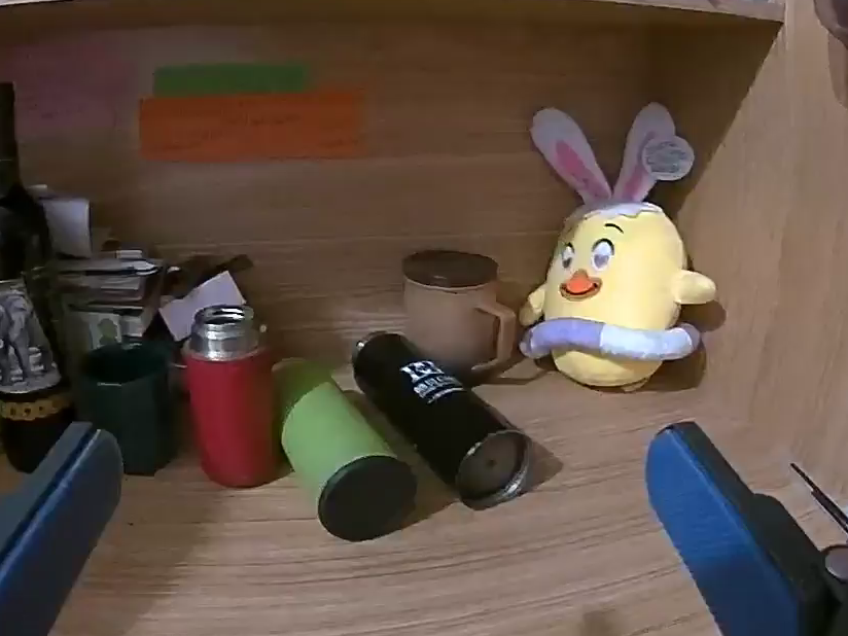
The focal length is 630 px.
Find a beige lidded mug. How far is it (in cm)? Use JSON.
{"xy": [455, 310], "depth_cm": 56.2}
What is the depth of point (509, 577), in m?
0.34
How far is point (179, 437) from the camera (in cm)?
49.5
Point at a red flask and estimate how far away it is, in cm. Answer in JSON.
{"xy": [228, 397], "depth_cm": 41.1}
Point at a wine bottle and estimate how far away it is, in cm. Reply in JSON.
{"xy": [10, 263], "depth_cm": 38.4}
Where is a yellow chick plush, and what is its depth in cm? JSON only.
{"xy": [612, 305], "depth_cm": 53.3}
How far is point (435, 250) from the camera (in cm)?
63.6
